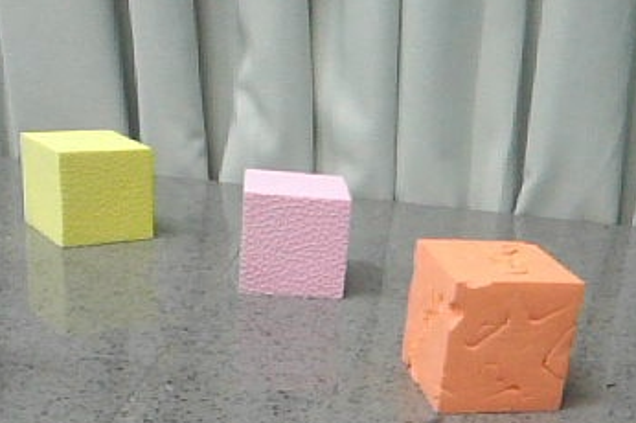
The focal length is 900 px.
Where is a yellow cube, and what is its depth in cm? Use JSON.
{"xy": [85, 177], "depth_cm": 55.4}
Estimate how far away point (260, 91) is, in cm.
74.4
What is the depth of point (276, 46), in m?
0.728
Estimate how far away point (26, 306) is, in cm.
46.7
